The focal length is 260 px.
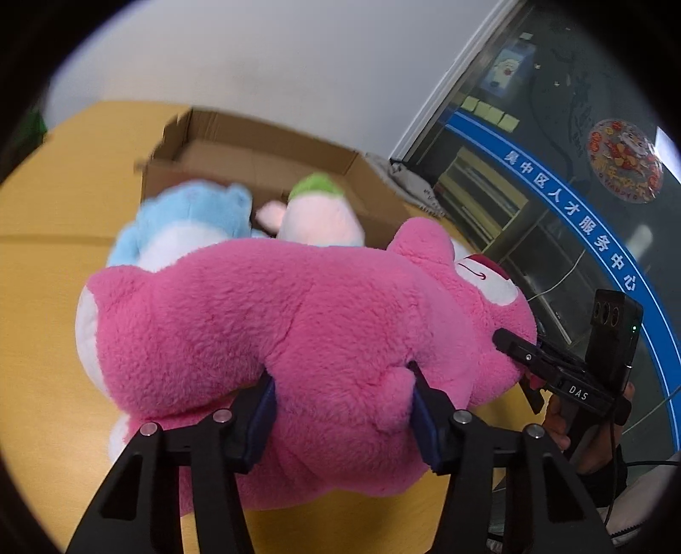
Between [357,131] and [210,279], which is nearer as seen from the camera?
[210,279]

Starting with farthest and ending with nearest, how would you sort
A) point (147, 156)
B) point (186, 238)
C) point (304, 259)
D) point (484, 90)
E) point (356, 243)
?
1. point (484, 90)
2. point (147, 156)
3. point (356, 243)
4. point (186, 238)
5. point (304, 259)

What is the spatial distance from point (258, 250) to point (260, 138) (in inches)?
21.30

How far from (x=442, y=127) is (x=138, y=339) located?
4.373 ft

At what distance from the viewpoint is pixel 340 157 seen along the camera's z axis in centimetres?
61.4

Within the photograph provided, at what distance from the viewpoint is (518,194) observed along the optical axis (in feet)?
2.429

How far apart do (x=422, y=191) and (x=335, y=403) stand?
3.133 ft

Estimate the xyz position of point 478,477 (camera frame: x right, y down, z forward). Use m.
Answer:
(0.034, 0.045, 0.046)

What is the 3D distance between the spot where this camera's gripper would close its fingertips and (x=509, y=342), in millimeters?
152

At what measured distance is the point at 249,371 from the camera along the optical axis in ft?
0.323

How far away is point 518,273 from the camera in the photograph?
76.2 cm

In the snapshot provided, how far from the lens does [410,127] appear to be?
1001mm

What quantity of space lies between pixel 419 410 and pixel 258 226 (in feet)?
0.896

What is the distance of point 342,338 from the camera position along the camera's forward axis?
96 mm

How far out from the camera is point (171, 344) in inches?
3.40

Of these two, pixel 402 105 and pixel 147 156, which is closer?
pixel 147 156

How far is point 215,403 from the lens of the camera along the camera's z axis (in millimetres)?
94

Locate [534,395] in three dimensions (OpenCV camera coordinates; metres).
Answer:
(0.425, 0.224, 0.426)

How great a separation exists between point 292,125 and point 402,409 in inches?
41.49

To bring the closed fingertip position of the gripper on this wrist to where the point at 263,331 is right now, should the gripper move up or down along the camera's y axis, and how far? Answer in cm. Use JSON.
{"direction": "up", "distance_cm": 2.0}

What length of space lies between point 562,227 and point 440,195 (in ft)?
1.859

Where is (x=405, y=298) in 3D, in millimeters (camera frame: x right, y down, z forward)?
(25, 2, 102)

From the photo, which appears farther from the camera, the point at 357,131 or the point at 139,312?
the point at 357,131

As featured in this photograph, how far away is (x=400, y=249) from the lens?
0.205 m

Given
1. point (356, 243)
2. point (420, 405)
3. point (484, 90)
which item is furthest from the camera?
point (484, 90)

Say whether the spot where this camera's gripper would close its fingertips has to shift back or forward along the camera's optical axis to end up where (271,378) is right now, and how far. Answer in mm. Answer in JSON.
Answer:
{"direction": "back", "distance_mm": 35}

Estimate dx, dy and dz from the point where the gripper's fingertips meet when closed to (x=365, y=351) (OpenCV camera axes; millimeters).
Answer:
(9, -13, -34)
